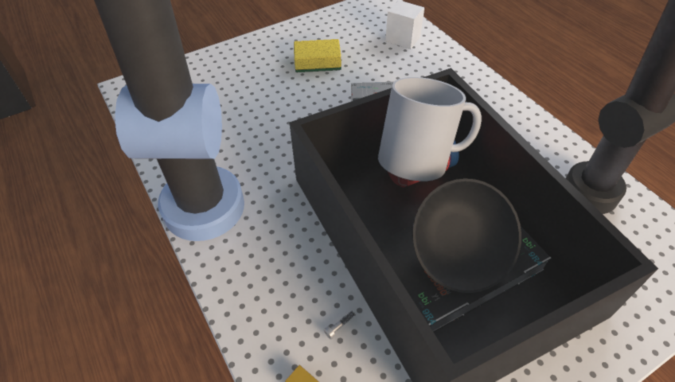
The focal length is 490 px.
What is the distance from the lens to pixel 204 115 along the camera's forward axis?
549 mm

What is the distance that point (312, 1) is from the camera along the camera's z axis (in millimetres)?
2400

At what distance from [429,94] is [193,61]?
1.661 ft

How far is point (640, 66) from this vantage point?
55.7 centimetres

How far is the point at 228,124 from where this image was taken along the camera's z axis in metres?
0.832

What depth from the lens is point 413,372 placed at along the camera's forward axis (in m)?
0.540

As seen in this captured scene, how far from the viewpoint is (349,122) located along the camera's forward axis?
0.697 metres

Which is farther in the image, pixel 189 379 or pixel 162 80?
pixel 189 379

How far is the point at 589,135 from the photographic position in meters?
1.795

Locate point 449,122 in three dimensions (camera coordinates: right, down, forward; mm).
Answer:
(135, -82, 590)

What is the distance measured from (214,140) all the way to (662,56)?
1.668 ft

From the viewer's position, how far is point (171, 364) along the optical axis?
1286 millimetres

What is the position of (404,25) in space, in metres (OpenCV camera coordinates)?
(0.127, -0.314, 0.927)

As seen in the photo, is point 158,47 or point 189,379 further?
point 189,379

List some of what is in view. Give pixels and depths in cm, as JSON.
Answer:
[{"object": "bolt", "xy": [338, 325], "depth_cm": 59.2}, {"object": "mug", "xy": [423, 127], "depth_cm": 58.7}, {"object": "bowl", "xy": [466, 235], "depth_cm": 61.9}, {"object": "block", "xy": [404, 24], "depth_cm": 92.6}]

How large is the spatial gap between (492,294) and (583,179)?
23.2cm

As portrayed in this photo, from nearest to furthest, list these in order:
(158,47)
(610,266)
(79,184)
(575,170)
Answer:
(158,47) → (610,266) → (575,170) → (79,184)

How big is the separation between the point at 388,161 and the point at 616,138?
0.283 metres
